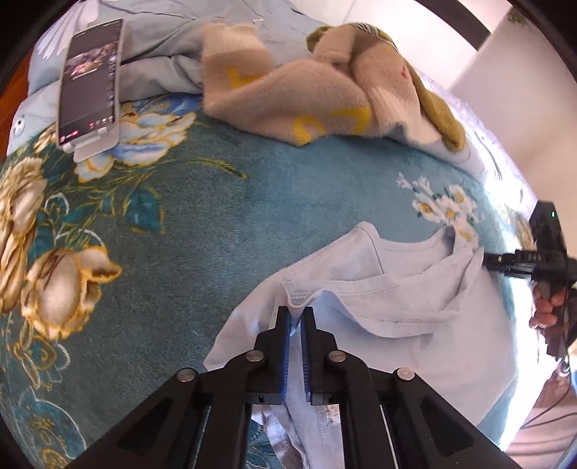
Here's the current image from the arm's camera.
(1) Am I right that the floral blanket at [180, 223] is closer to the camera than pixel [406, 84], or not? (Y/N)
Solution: Y
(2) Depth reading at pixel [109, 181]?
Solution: The distance from the camera to pixel [109, 181] comes out to 15.7 centimetres.
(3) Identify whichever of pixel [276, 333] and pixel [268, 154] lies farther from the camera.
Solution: Checking pixel [276, 333] against pixel [268, 154], the farther from the camera turns out to be pixel [268, 154].
